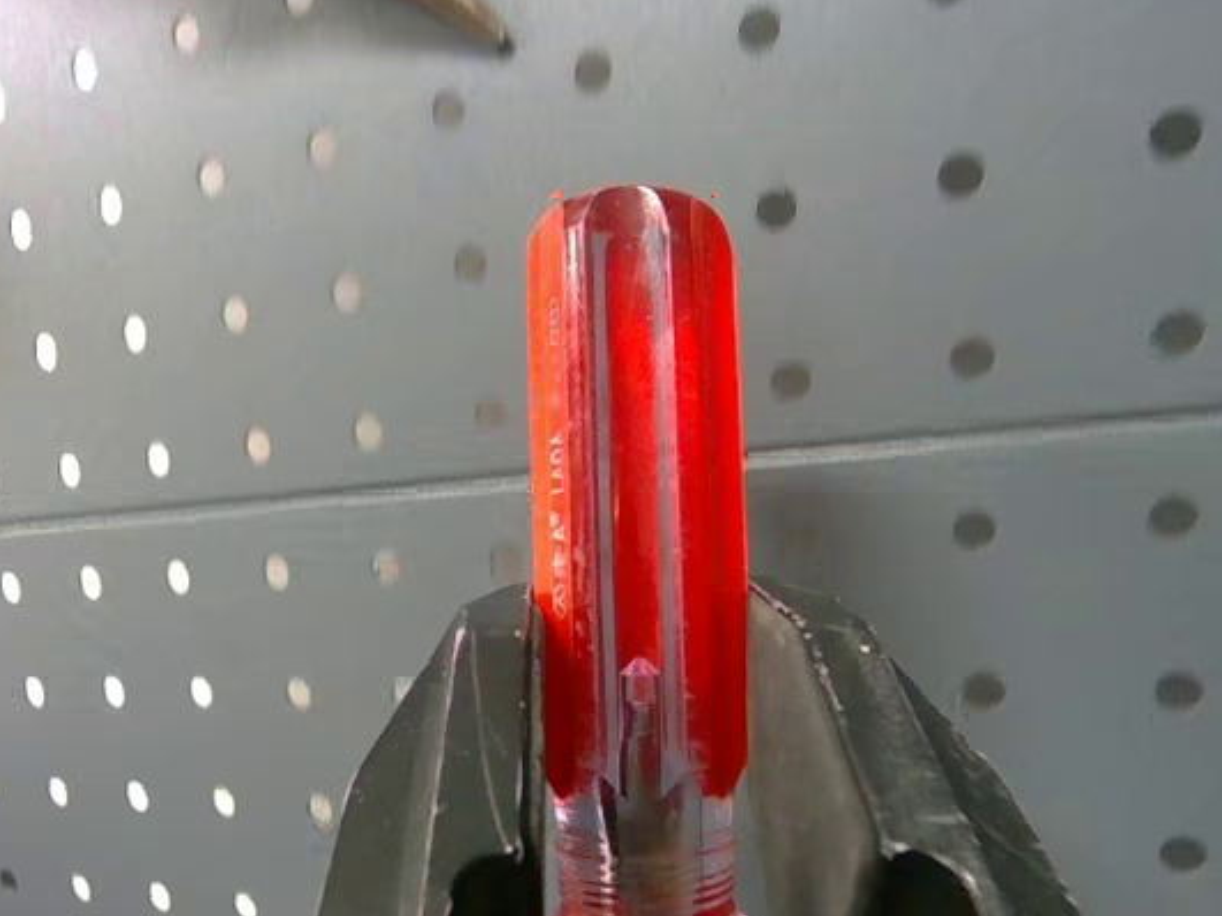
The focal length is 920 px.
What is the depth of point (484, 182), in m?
0.139
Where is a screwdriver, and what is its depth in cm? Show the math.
Pixel: (634, 323)
Opposite edges: (543, 618), (747, 611)
Apparent size = sqrt((747 - 543)^2 + (618 - 611)^2) = 204 px
Real size ≈ 2.1 cm
Distance from the camera = focal length * real size / apparent size = 920 * 2.1 / 204 = 9.5 cm
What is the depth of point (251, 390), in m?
0.161
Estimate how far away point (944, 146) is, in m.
0.119
